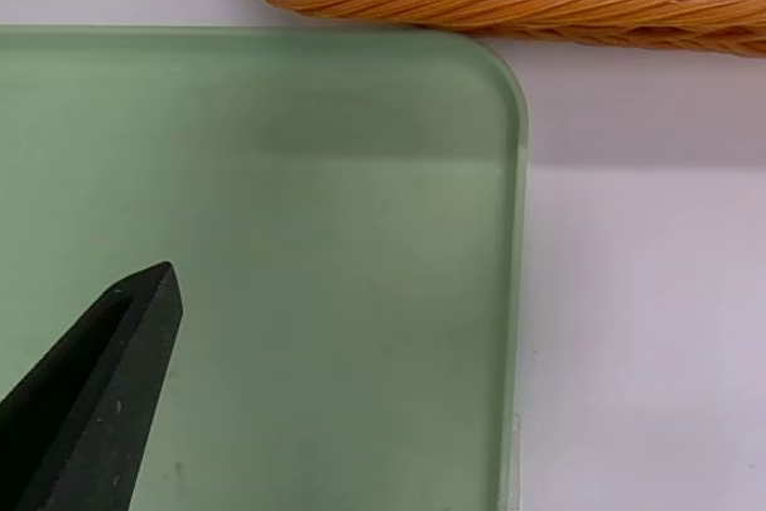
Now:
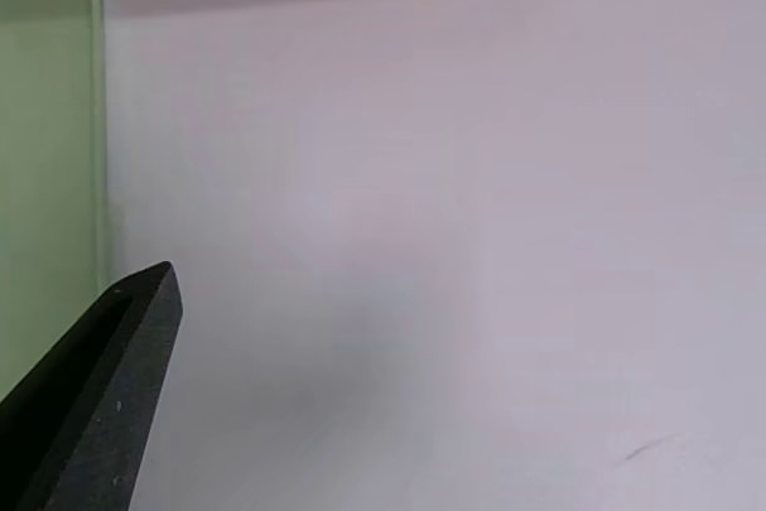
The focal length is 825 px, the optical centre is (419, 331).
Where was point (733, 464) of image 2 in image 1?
out of view
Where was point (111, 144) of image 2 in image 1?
[523, 327]
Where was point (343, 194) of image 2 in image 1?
out of view
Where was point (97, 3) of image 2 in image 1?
[522, 143]
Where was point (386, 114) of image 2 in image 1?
out of view
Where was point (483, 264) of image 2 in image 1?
out of view
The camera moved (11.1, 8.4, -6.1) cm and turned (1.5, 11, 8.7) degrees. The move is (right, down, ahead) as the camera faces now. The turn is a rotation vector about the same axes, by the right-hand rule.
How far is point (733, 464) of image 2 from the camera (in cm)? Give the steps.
Same point in image 1: out of view, so can't triangulate
Estimated depth ≈ 32.3 cm
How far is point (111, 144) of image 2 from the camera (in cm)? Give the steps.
Same point in image 1: (523, 327)
Lens distortion: small
With the camera's turn undone = (523, 327) rotated by (-1.5, -11, -8.7) degrees = (364, 345)
Parallax in x = 364 - 111 = 253 px
Pixels from centre = 364 - 419 = -55 px
Depth = (focal length * move right - pixels from centre * move ahead) / parallax = (825 * 11.1 - (-55) * (-6.1)) / 253 = (9157.5 - 335.5) / 253 = 8822 / 253 = 34.9 cm
